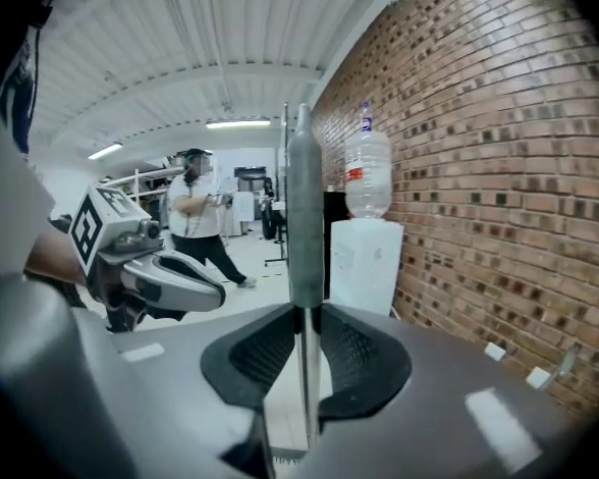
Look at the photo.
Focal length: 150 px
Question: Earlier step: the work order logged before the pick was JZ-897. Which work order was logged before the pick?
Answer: Work order JZ-897

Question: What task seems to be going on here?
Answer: The gripper seems to be holding a long, slim grey object with a metal shaft upright, though the purpose isn't clear.

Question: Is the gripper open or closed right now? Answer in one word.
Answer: Closed

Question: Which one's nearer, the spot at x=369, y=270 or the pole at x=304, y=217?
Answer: The pole at x=304, y=217

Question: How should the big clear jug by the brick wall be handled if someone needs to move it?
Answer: Take the smaller bottle off the top first, then lift the jug upright with a firm two-handed hold.

